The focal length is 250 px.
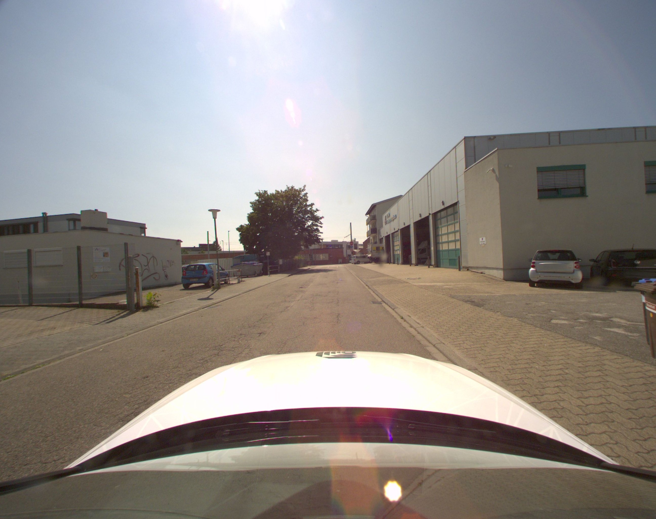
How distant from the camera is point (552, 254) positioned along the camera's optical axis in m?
11.5

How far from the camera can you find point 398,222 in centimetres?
3364

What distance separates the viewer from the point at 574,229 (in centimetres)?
1262

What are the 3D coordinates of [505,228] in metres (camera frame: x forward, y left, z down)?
(12.65, -8.91, -1.48)

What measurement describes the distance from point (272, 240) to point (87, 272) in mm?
21016

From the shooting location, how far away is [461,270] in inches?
648

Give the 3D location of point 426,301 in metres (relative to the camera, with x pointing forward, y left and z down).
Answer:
(7.68, -2.95, 1.33)

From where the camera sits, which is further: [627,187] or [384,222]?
[384,222]

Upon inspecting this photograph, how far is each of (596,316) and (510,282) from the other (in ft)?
23.8

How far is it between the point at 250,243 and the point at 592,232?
3471 cm

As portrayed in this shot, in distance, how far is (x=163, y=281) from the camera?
17.1 m

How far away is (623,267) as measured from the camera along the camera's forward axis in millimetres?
9406

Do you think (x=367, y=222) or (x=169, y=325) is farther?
(x=367, y=222)

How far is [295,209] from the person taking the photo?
4040cm

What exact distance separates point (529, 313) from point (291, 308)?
6139 millimetres

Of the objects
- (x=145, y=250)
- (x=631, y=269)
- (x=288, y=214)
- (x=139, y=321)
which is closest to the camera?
(x=139, y=321)

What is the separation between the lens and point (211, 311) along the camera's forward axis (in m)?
8.06

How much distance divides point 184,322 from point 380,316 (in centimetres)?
529

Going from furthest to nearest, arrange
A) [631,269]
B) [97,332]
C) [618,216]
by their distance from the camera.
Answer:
[618,216] > [631,269] > [97,332]

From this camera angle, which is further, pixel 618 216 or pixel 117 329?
pixel 618 216

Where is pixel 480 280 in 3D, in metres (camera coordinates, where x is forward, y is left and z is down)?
(12.79, -7.69, 1.14)

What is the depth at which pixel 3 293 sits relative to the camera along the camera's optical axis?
13940 millimetres

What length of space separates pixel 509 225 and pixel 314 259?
220ft
